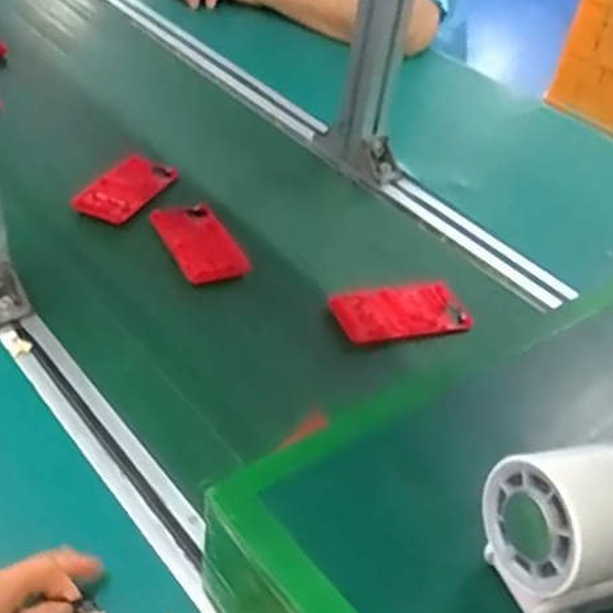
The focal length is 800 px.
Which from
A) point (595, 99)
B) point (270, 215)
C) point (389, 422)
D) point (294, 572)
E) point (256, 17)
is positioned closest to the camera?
point (294, 572)

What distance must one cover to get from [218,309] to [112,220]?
0.16 m

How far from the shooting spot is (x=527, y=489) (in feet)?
1.17

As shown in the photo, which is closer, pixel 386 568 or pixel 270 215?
pixel 386 568

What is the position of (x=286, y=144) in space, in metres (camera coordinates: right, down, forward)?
(-0.025, -0.190, 0.968)

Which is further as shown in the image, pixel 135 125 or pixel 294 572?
pixel 135 125

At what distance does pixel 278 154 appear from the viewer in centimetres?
97.0

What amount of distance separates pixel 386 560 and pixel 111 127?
2.556ft

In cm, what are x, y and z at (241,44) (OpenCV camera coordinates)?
(-9.9, -38.9, 123.2)

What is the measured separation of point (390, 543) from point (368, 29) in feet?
1.87

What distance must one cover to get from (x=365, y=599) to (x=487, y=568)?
67 mm

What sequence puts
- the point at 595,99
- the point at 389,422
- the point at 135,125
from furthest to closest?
the point at 595,99, the point at 135,125, the point at 389,422

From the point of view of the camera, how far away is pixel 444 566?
1.344ft

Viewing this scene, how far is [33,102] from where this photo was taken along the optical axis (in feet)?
3.42

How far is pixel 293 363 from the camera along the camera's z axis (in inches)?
26.21

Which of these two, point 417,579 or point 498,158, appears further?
point 498,158

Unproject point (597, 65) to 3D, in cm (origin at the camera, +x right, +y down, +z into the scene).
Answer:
(60.8, -50.1, 179.3)

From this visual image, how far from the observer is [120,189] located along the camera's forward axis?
31.80 inches

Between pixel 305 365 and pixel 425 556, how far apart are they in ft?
0.90

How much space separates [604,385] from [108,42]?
0.83m

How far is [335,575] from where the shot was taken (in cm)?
40.0

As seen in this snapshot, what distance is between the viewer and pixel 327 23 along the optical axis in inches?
47.54

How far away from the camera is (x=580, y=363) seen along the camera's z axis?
55.3cm
